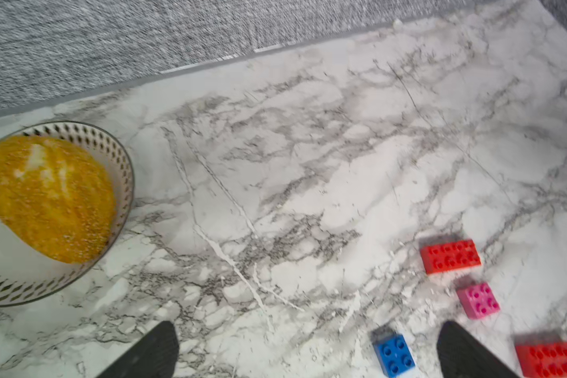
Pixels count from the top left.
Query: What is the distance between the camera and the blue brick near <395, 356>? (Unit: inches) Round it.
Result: 11 inches
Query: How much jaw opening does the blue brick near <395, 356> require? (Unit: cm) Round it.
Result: 3 centimeters
